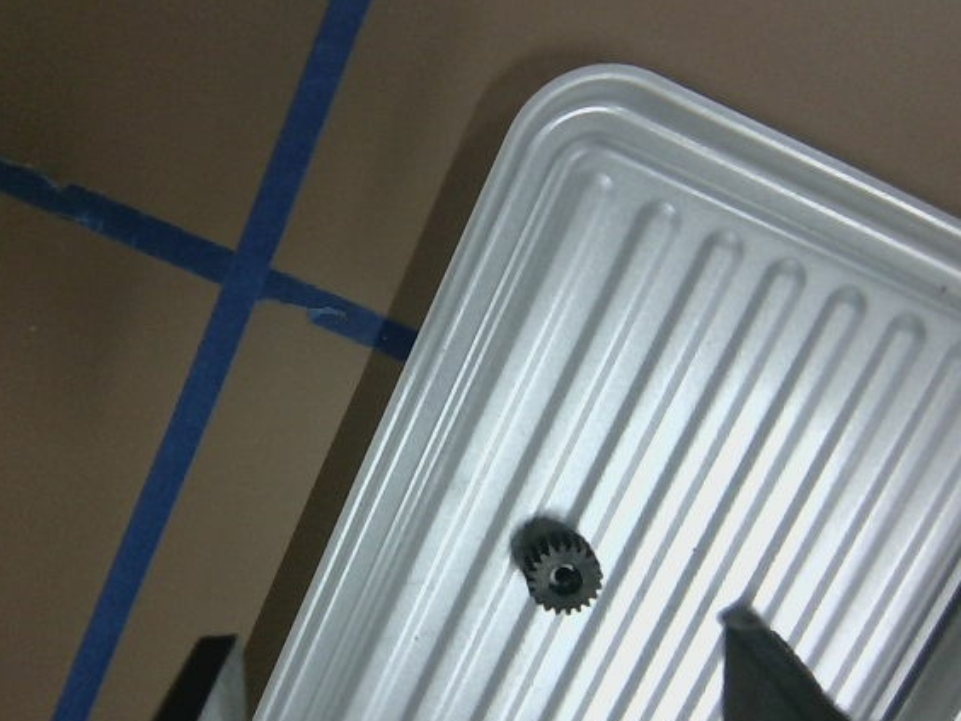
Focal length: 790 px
> Which way — right or left — should the gripper move to line up with the small dark toothed bearing gear seen at (x=561, y=568)?
Options: left | right
right
> The small dark toothed bearing gear seen at (x=561, y=568) doesn't move. Which direction in the frame, up or down, does the ribbed metal tray seen at (x=685, y=351) have to travel to reach it?
Options: up | down
down
> Which side of the gripper jaws is the ribbed metal tray seen at (x=685, y=351) on in the image, right or left?
Options: right | left
right
